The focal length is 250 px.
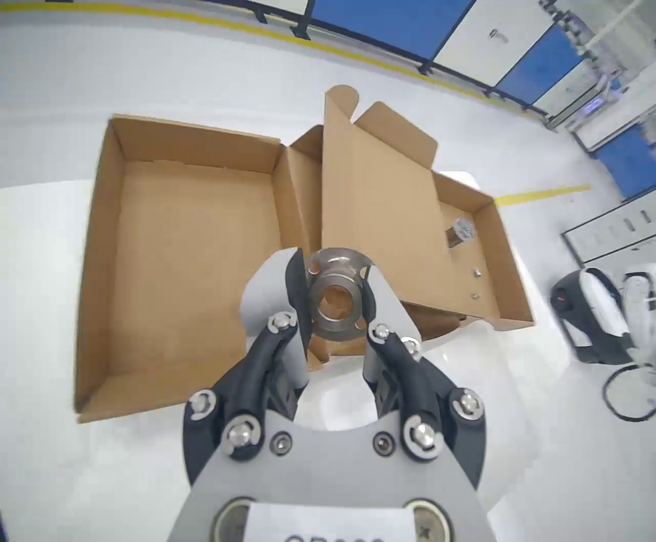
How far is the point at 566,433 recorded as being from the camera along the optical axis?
1.199 m

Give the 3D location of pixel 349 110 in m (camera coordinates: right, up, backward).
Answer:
(0.040, 0.268, -0.396)

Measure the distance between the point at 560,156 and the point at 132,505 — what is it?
5106 mm

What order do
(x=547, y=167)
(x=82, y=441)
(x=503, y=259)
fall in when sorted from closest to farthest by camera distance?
(x=82, y=441) → (x=503, y=259) → (x=547, y=167)

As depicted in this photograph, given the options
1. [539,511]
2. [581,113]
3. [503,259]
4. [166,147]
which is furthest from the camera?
[581,113]

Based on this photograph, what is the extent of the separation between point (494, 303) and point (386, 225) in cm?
35.4

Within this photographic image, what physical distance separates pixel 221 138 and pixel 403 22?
2.322 metres

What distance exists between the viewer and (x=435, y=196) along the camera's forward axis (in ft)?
1.556

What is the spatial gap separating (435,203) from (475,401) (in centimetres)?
46.0

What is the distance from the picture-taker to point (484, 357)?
390 millimetres

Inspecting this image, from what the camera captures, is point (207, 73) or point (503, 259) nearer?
point (503, 259)

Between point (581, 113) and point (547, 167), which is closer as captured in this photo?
point (547, 167)

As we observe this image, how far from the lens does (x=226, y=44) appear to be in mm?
1320

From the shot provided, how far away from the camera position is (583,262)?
2299 mm

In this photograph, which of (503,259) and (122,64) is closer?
(503,259)

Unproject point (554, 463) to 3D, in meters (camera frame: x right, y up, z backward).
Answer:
(1.150, -0.955, -1.094)

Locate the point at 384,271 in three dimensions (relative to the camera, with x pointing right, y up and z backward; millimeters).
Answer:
(81, 2, -332)

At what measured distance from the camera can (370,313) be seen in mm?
104

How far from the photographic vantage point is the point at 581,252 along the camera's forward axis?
7.710 feet

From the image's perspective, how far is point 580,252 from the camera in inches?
91.91

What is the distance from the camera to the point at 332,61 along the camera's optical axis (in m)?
1.674

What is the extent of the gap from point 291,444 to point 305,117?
1595 millimetres

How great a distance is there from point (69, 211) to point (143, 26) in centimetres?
162.1
